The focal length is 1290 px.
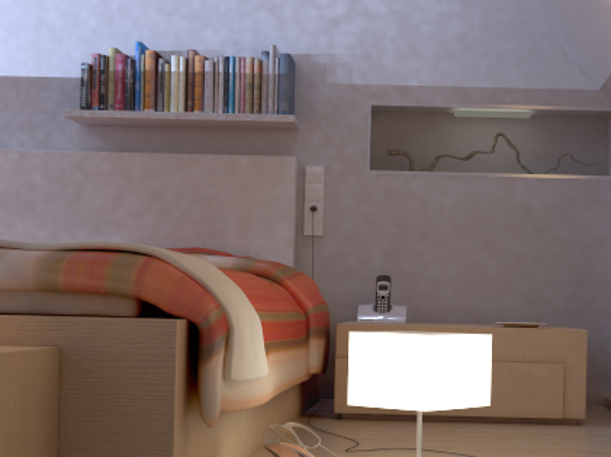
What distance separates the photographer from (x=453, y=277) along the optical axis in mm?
5301

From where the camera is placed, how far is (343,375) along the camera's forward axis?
438 centimetres

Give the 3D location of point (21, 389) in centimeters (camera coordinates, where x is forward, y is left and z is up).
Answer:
(214, 46, -26)

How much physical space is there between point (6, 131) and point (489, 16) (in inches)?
81.2

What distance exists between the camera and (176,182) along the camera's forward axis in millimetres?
5338

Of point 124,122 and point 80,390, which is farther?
point 124,122

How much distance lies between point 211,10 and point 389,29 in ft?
2.45

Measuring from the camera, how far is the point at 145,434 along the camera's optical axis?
2331 millimetres

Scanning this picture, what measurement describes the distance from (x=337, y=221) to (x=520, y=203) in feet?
2.50

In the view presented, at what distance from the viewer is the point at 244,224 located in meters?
5.30

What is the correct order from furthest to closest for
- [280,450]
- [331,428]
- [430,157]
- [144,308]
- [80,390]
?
[430,157], [331,428], [280,450], [144,308], [80,390]

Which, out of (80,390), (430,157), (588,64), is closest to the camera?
(80,390)

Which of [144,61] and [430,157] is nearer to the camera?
[144,61]

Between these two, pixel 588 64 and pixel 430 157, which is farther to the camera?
pixel 430 157

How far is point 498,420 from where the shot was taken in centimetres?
436

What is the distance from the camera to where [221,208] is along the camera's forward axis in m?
5.31

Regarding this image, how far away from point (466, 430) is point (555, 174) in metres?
1.58

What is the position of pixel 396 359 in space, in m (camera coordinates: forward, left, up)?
(2.84, -0.20, -0.29)

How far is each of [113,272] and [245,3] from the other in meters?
3.17

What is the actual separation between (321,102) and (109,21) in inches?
37.2

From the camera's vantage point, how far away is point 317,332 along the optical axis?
14.0 feet

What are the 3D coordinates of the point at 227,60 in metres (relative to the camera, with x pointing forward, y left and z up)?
(5.25, 0.31, 0.67)

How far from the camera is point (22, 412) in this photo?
7.05 feet
